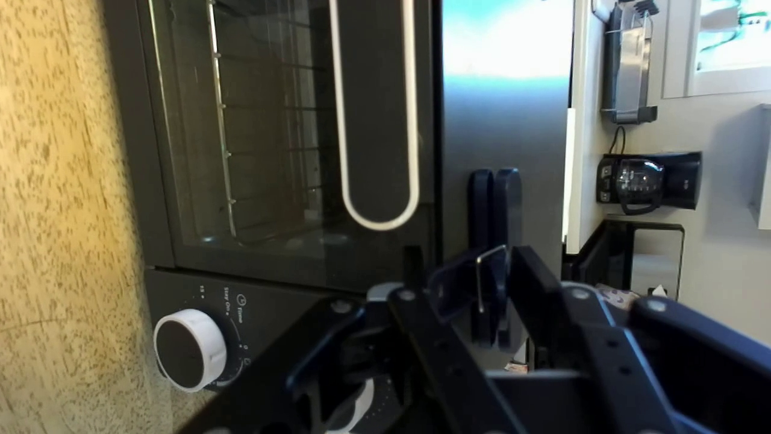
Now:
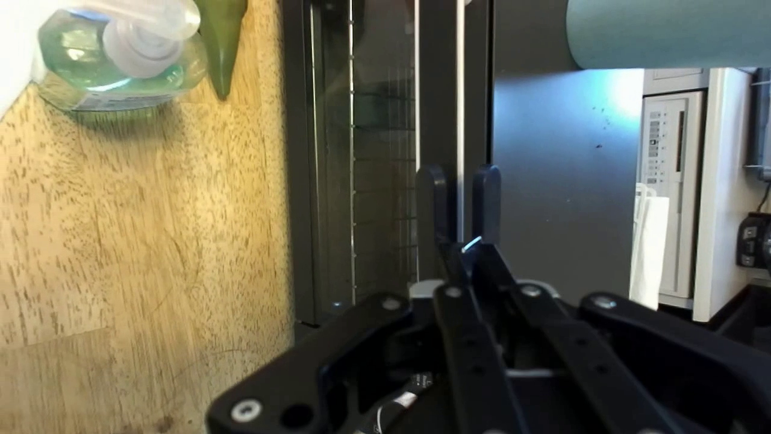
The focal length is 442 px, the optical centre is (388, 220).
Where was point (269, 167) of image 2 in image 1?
[75, 34]
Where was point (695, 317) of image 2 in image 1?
[568, 250]
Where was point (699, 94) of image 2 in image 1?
hidden
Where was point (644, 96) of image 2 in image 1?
hidden
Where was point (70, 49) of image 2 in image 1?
out of view
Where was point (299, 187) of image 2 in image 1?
[128, 59]
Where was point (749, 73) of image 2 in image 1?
[603, 22]
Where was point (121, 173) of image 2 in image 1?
out of view
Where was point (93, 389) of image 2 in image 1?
out of view
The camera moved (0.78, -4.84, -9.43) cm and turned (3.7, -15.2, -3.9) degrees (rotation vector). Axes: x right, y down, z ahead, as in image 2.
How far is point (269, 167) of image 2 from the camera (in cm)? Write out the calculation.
Match in image 1: (75, 34)
Lens distortion: small
With the camera's turn undone = (75, 34) rotated by (-3.7, 15.2, 3.9) degrees = (241, 74)
Disparity in y = 74 - 167 = -93 px
Pixels from centre = 74 - 220 = -146 px
Depth = (focal length * move down - pixels from centre * move ahead) / disparity = (442 * (-4.84) - (-146) * (-9.43)) / (-93) = (-2139.28 - 1376.78) / (-93) = -3516.06 / (-93) = 37.8 cm
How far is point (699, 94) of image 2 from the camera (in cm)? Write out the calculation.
Match in image 1: hidden, so can't triangulate
Depth: about 118.4 cm
